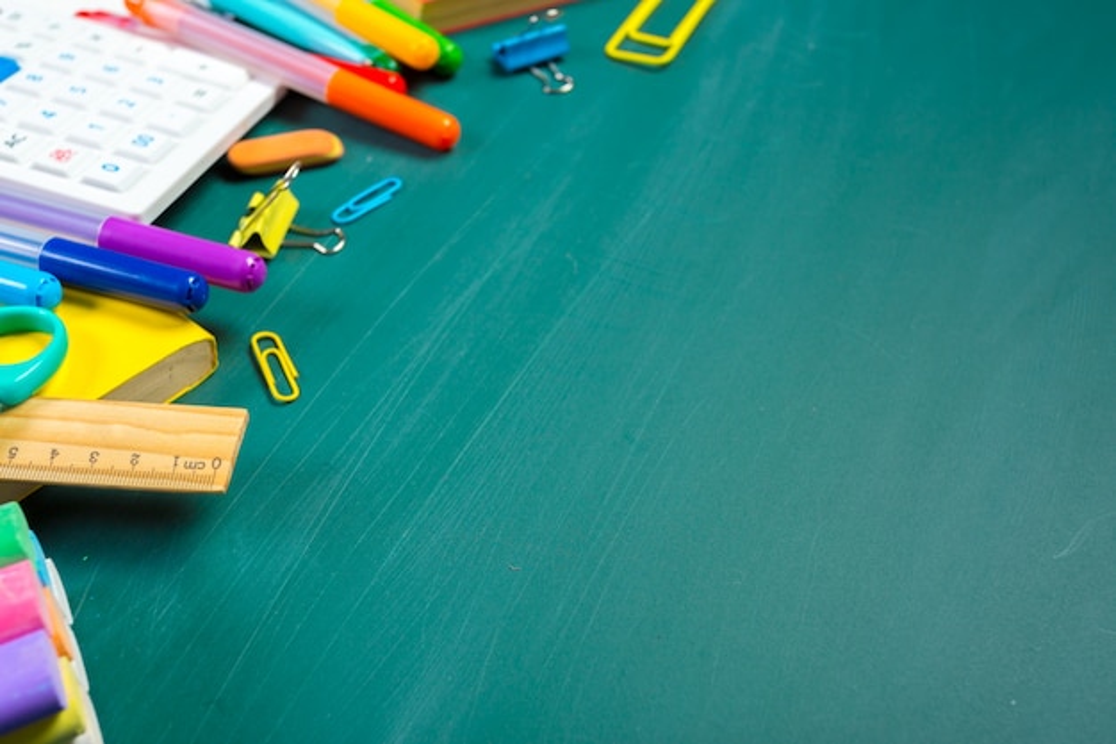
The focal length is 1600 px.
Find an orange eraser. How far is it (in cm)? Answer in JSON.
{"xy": [286, 150], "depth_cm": 46.5}
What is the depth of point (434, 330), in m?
0.428
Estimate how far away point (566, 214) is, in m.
0.463
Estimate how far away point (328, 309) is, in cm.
43.1
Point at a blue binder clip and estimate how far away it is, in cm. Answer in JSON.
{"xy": [537, 52], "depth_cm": 51.1}
